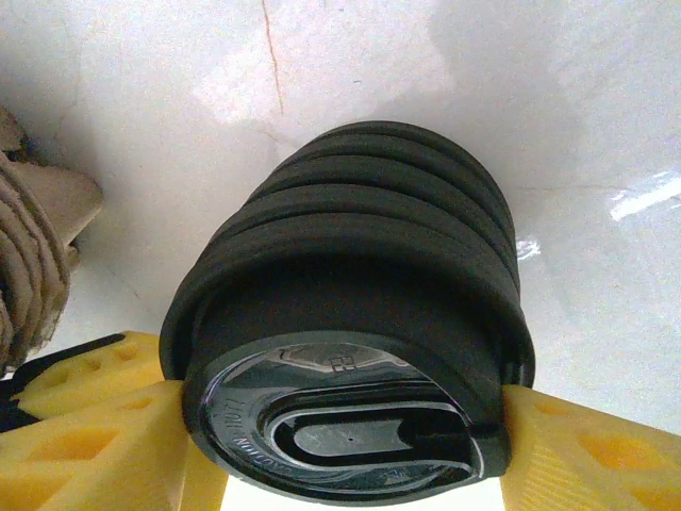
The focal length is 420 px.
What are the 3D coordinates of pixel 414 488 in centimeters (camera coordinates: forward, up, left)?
(10.2, -5.7, -1.9)

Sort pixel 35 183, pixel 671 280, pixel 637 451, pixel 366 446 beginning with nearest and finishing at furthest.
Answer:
pixel 637 451, pixel 366 446, pixel 671 280, pixel 35 183

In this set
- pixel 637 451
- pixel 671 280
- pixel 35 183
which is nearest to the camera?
pixel 637 451

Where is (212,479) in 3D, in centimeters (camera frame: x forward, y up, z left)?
(11.4, -6.1, 3.5)

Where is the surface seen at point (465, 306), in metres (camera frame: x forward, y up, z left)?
(0.083, -0.010, -0.025)

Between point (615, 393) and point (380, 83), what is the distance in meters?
0.136

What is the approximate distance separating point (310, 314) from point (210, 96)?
10.1cm

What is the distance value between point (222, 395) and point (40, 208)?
0.097m

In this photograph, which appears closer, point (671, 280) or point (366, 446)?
point (366, 446)

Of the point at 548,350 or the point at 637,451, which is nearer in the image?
the point at 637,451

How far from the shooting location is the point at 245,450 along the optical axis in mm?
97

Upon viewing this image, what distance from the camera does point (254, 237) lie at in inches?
3.25

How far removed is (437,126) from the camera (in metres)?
0.124

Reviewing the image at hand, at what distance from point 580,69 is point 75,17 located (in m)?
0.160

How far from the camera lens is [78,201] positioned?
160 millimetres

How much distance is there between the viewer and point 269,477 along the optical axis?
0.104m

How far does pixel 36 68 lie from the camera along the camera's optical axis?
0.156 m

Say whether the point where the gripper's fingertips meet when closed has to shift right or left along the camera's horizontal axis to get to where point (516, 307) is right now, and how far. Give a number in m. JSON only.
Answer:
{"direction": "right", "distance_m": 0.035}

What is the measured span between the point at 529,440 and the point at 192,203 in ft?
0.459

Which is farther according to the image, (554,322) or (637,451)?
(554,322)

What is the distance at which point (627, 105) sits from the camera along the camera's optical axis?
0.107 meters

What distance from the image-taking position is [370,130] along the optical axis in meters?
0.123

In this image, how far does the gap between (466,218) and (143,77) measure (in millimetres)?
121

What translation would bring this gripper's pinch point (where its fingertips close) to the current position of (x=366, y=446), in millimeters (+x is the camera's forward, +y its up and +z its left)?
(0, -9, -5)

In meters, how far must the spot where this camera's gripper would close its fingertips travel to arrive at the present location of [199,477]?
0.047

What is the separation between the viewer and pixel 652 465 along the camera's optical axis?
0.063 m

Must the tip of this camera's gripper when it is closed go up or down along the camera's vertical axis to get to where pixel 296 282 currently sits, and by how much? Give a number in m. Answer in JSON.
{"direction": "up", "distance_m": 0.029}
